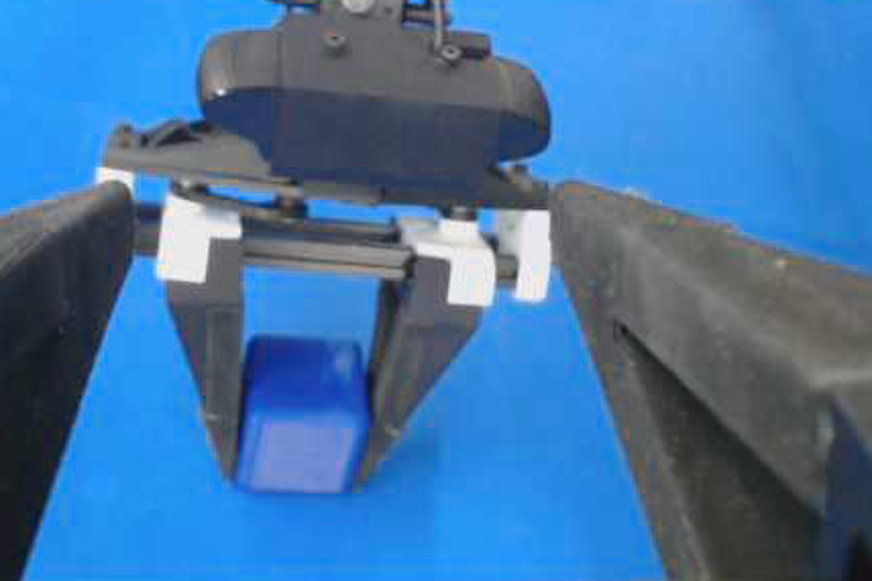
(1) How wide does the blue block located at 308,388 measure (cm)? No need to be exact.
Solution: 4 cm
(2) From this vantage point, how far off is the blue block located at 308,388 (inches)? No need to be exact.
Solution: 17 in
